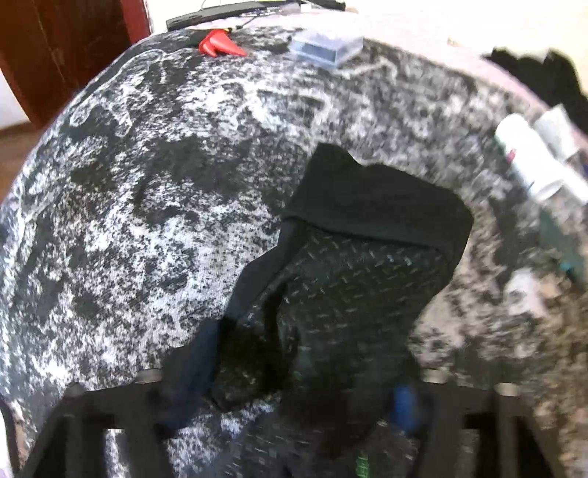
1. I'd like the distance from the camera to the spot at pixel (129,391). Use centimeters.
about 5.9 centimeters
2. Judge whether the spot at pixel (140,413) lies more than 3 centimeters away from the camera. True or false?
true
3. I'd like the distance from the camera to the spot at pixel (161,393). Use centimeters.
about 6.2 centimeters
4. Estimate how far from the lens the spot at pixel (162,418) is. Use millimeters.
about 53 millimeters
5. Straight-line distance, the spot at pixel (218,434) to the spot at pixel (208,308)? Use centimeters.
about 7.3 centimeters
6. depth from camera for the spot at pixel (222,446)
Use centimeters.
about 9.0 centimeters
